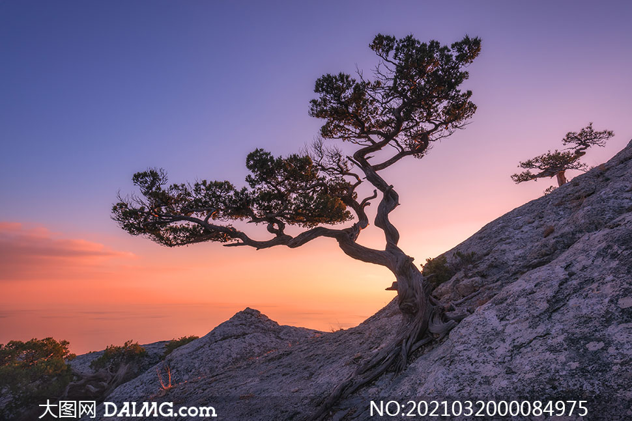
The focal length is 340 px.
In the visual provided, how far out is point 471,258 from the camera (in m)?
15.2

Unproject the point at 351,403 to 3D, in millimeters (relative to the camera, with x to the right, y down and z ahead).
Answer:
(946, 5135, 9109)

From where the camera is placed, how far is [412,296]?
11977 mm

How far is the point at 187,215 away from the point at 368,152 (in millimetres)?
8701

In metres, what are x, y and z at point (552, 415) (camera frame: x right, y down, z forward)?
(4.01, 3.48, 5.80)

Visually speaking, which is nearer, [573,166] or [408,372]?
[408,372]

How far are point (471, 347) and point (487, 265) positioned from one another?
6344 millimetres

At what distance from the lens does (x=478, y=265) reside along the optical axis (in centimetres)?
1454

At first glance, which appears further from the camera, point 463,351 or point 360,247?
point 360,247

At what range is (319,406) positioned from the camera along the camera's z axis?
9.66 m

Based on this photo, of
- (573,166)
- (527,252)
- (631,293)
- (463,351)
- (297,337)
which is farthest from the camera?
(573,166)

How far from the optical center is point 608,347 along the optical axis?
6363mm

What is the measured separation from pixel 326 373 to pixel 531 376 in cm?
736

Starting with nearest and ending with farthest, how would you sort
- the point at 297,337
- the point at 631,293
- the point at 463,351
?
the point at 631,293 < the point at 463,351 < the point at 297,337

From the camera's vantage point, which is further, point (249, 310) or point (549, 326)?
point (249, 310)

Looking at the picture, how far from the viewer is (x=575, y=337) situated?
694 cm

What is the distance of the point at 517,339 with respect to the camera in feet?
25.6

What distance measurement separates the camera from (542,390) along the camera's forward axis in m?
6.29

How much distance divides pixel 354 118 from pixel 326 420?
11.3 m

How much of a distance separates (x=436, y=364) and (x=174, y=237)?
12.2 meters

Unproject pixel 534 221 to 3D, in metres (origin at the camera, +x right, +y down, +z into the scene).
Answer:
(10.11, 0.51, 15.82)

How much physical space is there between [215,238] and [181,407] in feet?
22.3

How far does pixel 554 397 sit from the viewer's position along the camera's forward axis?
6.07m
